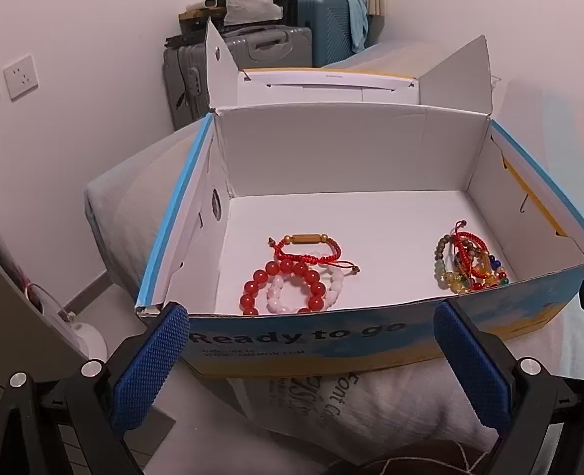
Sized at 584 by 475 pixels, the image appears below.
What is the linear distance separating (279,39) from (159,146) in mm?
531

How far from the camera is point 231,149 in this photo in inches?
13.04

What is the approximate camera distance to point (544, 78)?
80.4 cm

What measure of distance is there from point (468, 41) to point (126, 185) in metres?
1.35

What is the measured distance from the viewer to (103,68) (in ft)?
2.11

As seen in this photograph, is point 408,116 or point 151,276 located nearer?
point 151,276

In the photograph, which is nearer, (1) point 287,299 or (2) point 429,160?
(1) point 287,299

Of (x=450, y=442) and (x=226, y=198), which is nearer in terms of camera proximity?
(x=450, y=442)

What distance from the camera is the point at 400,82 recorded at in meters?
0.50

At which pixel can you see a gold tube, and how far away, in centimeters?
[306,238], 32.2 centimeters

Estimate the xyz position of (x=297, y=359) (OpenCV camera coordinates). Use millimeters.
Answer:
(3, 82, 194)

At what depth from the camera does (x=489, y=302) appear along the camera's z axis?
154 mm

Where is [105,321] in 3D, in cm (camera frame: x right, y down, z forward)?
(-62.1, 28.4, 85.0)

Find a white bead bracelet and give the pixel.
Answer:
[277,298]

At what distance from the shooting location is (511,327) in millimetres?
202

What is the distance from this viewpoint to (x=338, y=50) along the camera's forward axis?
1.00 meters

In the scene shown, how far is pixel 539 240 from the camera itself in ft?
0.77

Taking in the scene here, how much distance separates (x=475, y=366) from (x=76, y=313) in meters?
1.15

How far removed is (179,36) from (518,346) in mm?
993
